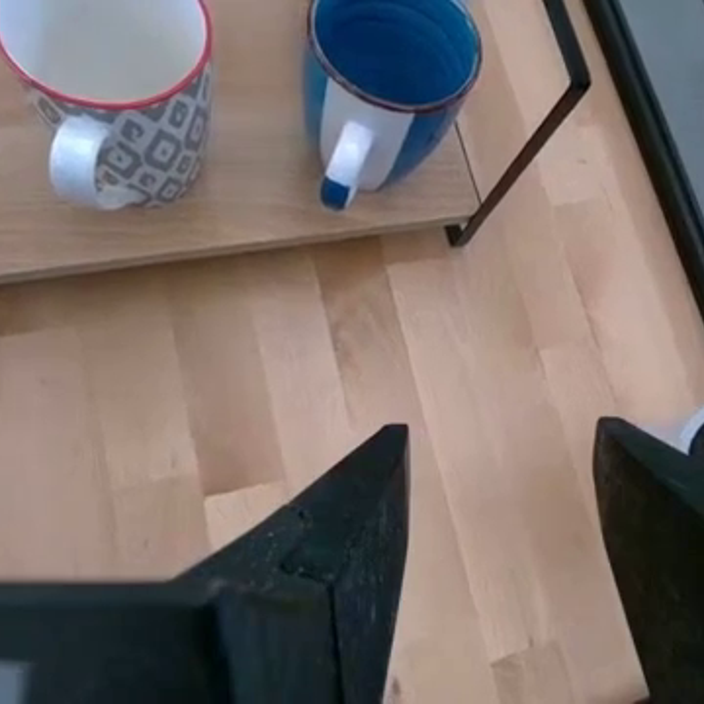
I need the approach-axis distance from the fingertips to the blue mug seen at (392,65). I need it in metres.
0.289 metres.
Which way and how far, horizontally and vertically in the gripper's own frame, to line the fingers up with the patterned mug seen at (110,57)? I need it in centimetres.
Left 15.3 centimetres / up 7.8 centimetres.
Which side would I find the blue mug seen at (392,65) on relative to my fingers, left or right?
Left.
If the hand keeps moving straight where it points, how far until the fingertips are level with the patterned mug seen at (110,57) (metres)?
0.202 metres.
